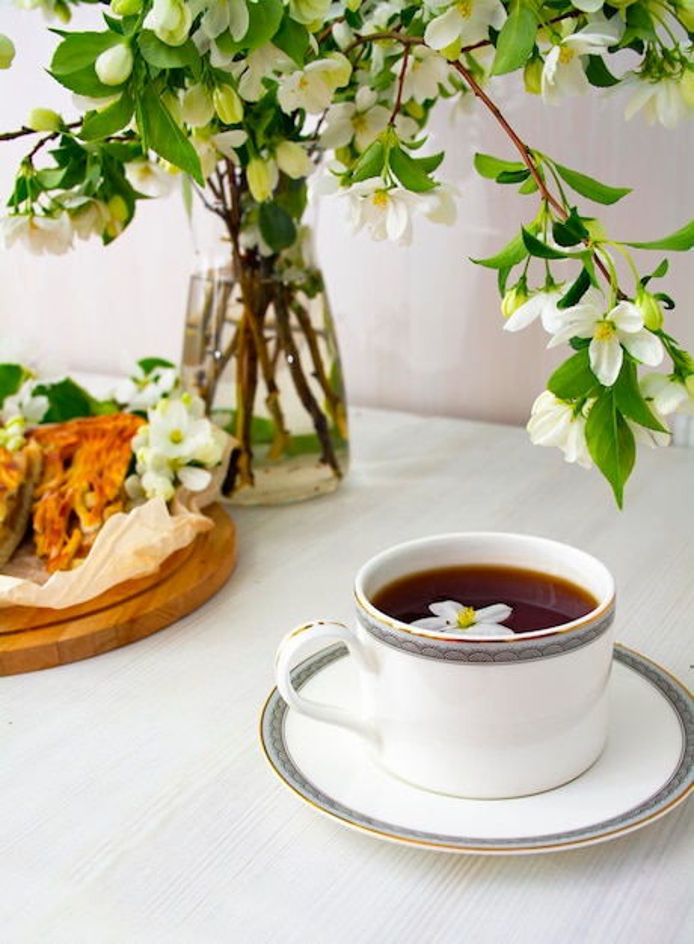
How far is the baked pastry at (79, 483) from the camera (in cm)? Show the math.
Edge pixels: (70, 421), (70, 569)
True size: about 10.8 cm
Size in the image = 569 - 421 = 148 px
Focal length: about 1080 px
Depth = focal length * true size / size in the image = 1080 * 10.8 / 148 = 78.8 cm
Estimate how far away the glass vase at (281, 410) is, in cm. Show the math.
Edge pixels: (229, 265), (269, 506)
True size: about 19.0 cm
Size in the image = sqrt((269 - 229)^2 + (506 - 265)^2) = 244 px
Depth = focal length * true size / size in the image = 1080 * 19.0 / 244 = 84.1 cm
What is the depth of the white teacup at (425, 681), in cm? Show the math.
Edge pixels: (275, 660), (612, 660)
True size: about 14.3 cm
Size in the image = 612 - 275 = 337 px
Depth = focal length * true size / size in the image = 1080 * 14.3 / 337 = 45.8 cm
